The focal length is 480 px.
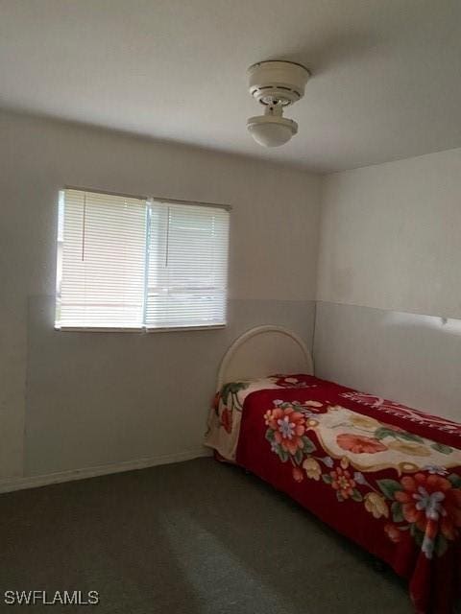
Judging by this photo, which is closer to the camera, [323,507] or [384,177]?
[323,507]

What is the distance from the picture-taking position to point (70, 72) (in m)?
2.11

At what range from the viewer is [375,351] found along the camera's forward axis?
3.58m

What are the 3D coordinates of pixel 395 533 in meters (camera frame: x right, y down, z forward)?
(0.76, 1.05, 2.20)

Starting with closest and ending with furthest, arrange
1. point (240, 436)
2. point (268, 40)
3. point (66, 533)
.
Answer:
point (268, 40)
point (66, 533)
point (240, 436)

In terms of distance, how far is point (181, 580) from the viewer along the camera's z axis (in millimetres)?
2219

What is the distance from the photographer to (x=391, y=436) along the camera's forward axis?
8.60 ft

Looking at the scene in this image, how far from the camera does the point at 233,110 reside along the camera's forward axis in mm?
2523

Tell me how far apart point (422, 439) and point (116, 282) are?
6.85ft

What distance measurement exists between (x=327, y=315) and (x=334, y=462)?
65.2 inches

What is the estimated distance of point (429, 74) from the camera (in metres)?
1.99

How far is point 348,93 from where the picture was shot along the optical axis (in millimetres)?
2219

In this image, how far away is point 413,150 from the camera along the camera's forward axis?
313 cm

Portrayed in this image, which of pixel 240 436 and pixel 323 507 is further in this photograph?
pixel 240 436

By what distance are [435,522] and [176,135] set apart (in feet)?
8.43

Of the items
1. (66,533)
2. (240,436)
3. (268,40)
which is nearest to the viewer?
(268,40)

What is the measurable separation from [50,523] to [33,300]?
129 cm

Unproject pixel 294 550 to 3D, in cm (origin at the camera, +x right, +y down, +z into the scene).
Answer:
(34, 128, 252)

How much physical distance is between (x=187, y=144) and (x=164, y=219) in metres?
0.53

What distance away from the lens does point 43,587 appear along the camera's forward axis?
6.93ft

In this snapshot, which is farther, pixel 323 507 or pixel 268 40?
pixel 323 507

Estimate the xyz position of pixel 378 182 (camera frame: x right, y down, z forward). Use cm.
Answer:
(110, -92, 355)

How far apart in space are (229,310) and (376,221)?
4.24ft
